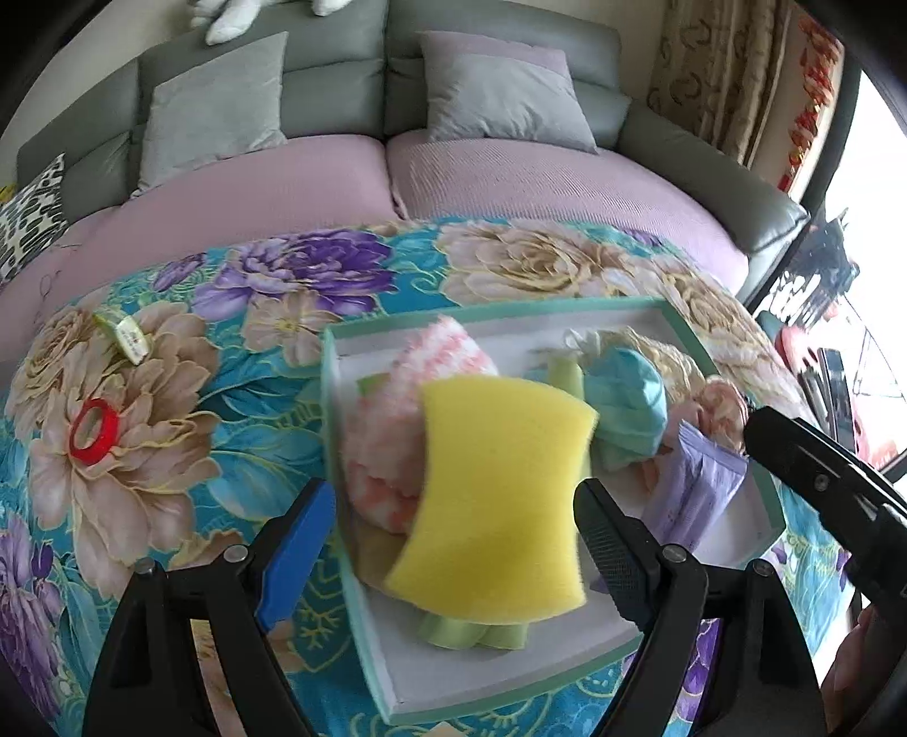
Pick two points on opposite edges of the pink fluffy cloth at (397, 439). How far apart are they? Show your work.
True size ≈ 11.6 cm
Opposite edges: (357, 512), (462, 326)
Size in the image = √((462 - 357)² + (512 - 326)²) = 214 px
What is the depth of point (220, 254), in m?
0.310
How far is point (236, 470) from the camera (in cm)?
18.2
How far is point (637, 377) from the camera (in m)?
0.171
